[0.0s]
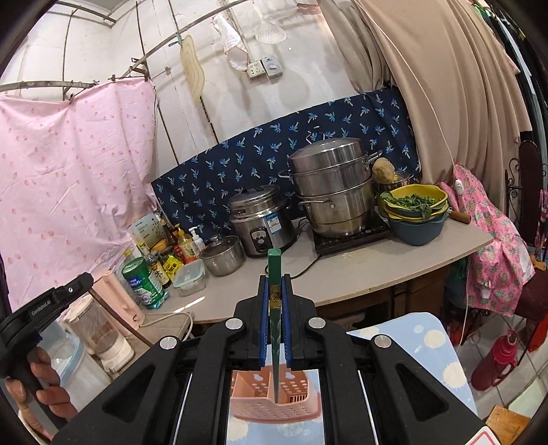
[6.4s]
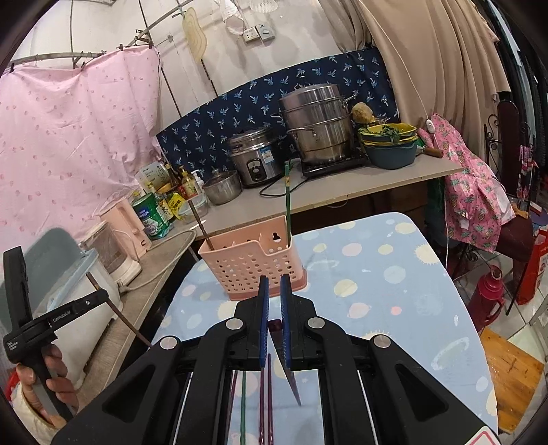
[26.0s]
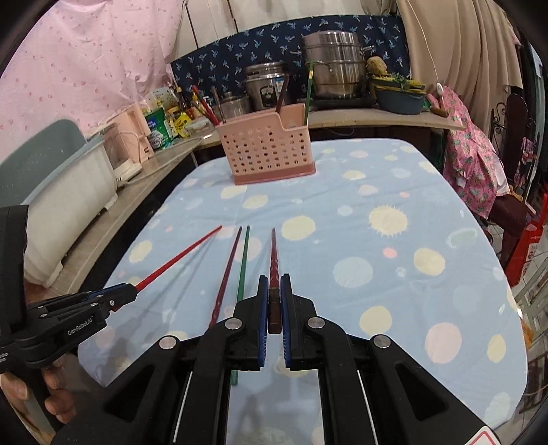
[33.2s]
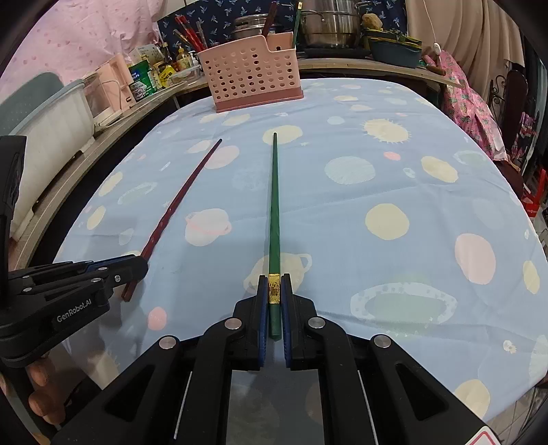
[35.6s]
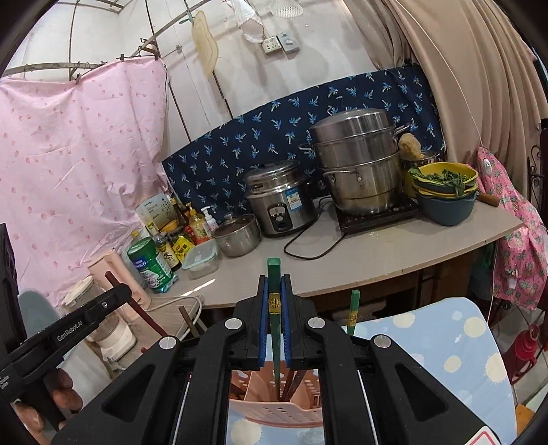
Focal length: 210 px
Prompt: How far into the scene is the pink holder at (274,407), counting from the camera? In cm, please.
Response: 18.8 centimeters.

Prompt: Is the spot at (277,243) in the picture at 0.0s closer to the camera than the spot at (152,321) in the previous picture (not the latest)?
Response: No.

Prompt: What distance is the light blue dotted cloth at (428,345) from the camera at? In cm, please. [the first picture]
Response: 30.9 centimeters.

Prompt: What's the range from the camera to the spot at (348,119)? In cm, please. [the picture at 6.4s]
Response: 74.3 centimeters.

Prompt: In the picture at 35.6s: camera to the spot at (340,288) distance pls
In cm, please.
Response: 48.1 centimeters.

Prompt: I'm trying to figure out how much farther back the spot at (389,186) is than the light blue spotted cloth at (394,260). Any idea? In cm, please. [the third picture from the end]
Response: 11.2 centimeters.

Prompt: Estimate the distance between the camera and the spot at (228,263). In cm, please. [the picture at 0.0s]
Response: 84.5 centimeters.

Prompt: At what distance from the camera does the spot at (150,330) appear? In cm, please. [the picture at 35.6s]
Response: 49.5 centimeters.

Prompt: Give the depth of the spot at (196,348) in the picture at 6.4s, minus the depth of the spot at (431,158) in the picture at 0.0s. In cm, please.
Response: -68.0 centimeters.

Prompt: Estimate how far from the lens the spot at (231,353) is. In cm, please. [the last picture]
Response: 6.9 centimeters.

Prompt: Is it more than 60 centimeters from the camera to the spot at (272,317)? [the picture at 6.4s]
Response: No.

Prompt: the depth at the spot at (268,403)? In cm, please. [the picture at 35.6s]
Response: 18.1 centimeters.

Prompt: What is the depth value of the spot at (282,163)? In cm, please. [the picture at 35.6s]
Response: 76.7 centimeters.

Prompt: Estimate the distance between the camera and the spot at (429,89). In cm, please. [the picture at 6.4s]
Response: 69.9 centimeters.

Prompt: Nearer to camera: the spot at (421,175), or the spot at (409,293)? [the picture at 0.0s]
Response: The spot at (409,293).

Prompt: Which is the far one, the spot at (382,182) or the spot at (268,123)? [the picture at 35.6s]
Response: The spot at (268,123).

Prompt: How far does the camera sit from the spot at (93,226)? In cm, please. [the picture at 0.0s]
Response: 66.0 centimeters.

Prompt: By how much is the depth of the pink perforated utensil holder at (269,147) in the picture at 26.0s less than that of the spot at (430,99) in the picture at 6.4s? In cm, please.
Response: 32.8 centimeters.

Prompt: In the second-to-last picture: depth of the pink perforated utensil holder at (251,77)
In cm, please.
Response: 32.8 centimeters.

